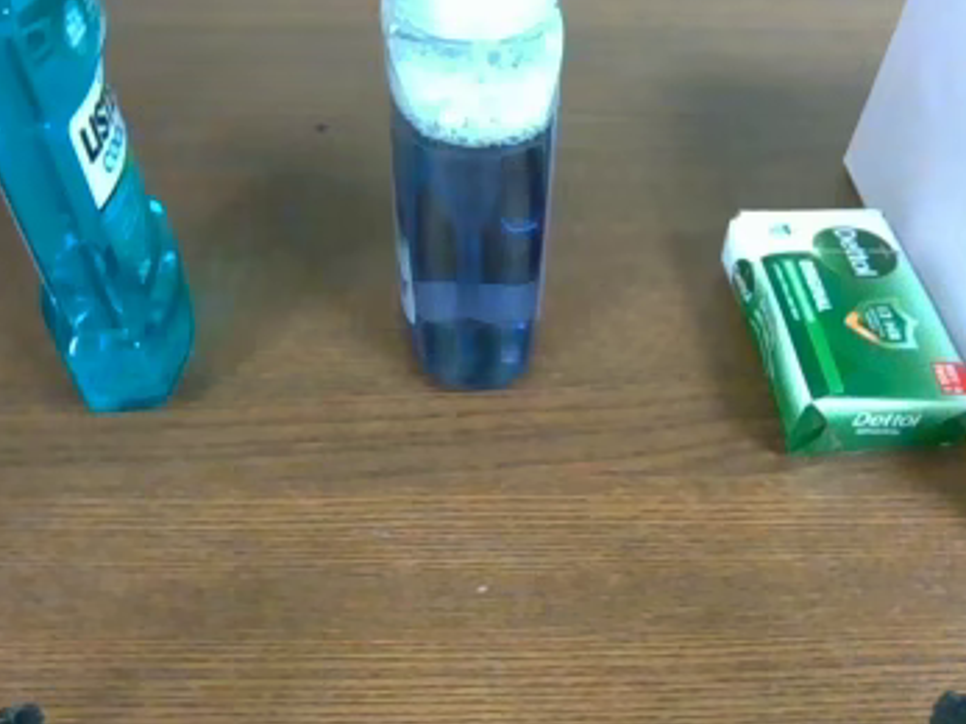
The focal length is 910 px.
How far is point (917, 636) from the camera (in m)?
0.239
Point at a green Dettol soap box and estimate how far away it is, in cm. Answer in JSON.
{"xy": [875, 385], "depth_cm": 26.3}
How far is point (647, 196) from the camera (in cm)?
35.6
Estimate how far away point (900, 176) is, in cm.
33.2
